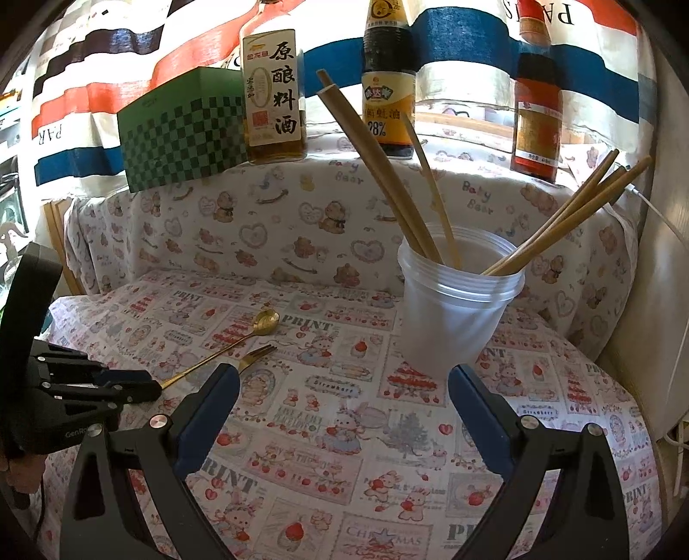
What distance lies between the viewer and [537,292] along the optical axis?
25.5 cm

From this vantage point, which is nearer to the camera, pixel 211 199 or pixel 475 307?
pixel 475 307

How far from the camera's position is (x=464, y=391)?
8.8 centimetres

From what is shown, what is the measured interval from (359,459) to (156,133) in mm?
385

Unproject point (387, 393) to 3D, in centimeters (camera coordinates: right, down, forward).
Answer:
(3.3, 8.0, 19.1)

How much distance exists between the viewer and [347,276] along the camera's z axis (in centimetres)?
30.4

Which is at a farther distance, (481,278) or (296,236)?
(296,236)

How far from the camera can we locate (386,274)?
0.955 ft

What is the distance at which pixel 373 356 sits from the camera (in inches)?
8.82

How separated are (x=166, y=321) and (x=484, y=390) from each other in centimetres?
31.6

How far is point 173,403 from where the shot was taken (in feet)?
0.564

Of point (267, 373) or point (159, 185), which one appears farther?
point (159, 185)

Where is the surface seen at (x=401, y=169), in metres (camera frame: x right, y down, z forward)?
(0.053, -0.115, 0.228)

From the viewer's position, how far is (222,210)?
0.279 meters

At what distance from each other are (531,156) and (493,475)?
308 millimetres

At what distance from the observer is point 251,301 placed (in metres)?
0.293

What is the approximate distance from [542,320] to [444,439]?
20.8 centimetres

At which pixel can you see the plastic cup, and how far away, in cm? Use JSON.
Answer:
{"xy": [457, 302], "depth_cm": 15.0}

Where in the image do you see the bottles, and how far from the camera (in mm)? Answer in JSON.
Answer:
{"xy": [276, 95], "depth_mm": 215}
